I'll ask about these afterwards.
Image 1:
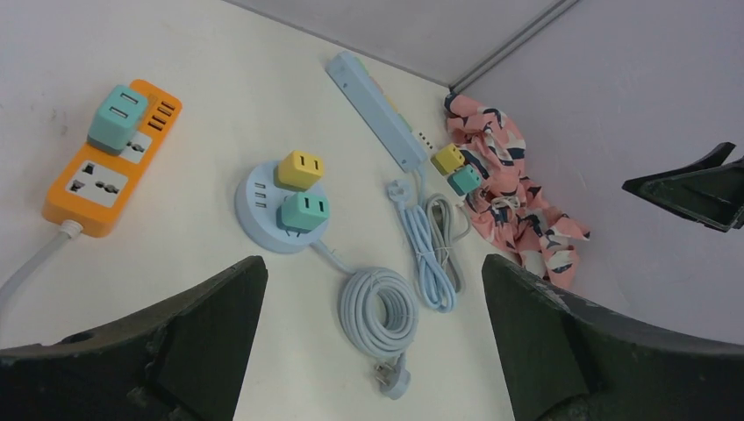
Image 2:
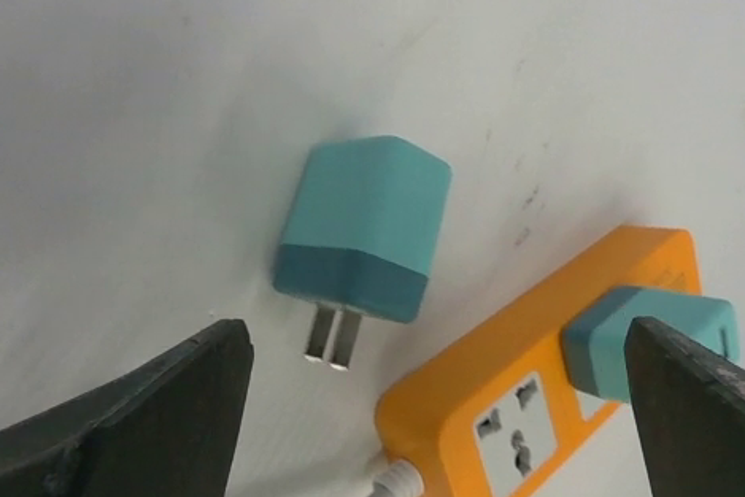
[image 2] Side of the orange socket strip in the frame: right.
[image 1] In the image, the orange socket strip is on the left.
